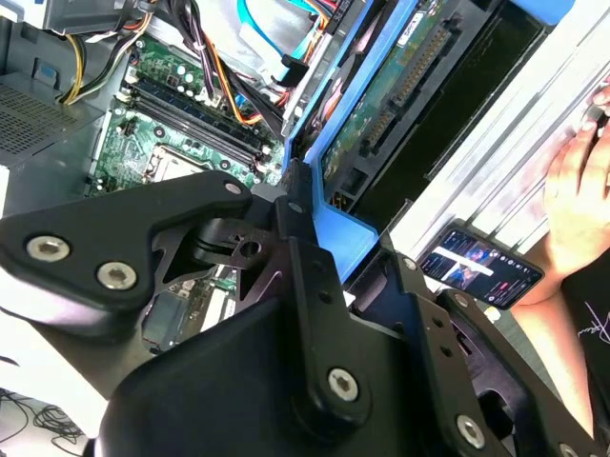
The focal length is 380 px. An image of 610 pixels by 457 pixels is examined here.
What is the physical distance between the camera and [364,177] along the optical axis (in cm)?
13.8

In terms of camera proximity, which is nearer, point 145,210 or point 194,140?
point 145,210

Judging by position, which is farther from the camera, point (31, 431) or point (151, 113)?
point (31, 431)

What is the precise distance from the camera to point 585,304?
0.509 meters

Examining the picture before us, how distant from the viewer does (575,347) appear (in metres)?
0.539

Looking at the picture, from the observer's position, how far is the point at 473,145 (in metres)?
0.416

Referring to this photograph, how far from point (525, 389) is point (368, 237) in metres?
0.063

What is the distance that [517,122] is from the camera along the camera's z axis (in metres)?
0.403

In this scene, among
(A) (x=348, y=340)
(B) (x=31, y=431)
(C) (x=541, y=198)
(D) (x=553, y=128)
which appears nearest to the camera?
(A) (x=348, y=340)

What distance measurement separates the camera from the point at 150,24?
0.348 metres

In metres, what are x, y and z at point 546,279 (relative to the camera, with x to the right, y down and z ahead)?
(0.330, 0.073, 0.509)

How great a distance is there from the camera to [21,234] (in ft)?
0.209

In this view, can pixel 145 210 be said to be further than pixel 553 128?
No

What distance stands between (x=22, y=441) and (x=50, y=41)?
2.330 m

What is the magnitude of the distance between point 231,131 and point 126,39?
4.86 inches

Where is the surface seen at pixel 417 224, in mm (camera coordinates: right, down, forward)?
(142, -2, 470)

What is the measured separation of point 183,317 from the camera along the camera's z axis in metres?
0.438

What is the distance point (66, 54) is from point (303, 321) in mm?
418

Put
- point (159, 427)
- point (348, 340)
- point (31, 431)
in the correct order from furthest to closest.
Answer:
point (31, 431)
point (348, 340)
point (159, 427)

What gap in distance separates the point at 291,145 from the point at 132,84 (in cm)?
22.4

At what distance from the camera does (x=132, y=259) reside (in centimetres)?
7.0

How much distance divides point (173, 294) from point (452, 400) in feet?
1.412

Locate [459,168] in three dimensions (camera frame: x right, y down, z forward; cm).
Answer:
(17.9, -6.6, 43.1)
